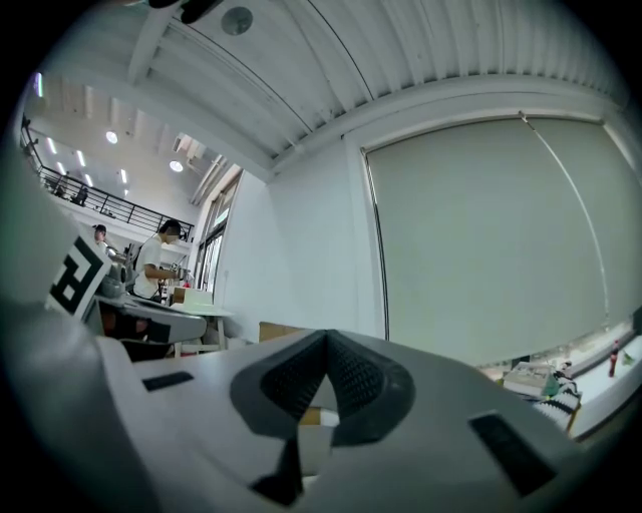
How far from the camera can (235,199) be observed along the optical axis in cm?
251.0

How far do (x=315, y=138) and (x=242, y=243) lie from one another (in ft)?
4.943

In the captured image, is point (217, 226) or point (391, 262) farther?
point (217, 226)

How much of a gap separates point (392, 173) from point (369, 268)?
0.833m

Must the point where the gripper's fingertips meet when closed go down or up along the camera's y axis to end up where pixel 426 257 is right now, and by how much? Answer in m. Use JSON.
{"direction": "up", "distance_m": 0.047}

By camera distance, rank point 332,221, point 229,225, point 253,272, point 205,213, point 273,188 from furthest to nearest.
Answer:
1. point 205,213
2. point 229,225
3. point 273,188
4. point 253,272
5. point 332,221

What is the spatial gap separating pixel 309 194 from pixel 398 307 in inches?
44.93

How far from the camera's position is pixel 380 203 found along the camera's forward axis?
3.569 feet

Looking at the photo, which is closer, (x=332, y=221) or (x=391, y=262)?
(x=391, y=262)

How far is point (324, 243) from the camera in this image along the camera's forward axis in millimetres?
1074

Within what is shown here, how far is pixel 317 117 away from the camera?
1.235 metres

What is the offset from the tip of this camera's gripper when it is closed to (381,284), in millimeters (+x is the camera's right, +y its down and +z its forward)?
(383, 130, 831)

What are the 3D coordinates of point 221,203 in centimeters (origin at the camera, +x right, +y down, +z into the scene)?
(-333.8, -170.2, 424.8)

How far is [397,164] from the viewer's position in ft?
3.487

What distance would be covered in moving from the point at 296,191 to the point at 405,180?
3.249 feet

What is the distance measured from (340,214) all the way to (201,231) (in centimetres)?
586.2

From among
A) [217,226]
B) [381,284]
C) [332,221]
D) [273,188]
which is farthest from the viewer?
[217,226]

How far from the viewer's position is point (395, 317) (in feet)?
2.825

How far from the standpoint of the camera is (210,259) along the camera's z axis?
11.424 ft

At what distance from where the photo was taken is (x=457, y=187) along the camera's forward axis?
0.774 metres

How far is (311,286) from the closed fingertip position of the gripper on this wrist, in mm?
958

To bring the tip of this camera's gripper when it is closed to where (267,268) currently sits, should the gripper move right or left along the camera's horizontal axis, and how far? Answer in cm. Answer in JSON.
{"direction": "left", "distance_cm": 52.7}

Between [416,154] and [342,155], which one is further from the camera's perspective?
[342,155]

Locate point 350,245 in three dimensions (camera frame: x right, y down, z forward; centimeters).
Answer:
(17.2, -6.4, 95.4)

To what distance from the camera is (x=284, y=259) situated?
4.196 feet

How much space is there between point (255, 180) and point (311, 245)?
1797 millimetres

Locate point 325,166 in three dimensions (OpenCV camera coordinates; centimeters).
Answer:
(1.7, -82.7, 128.2)
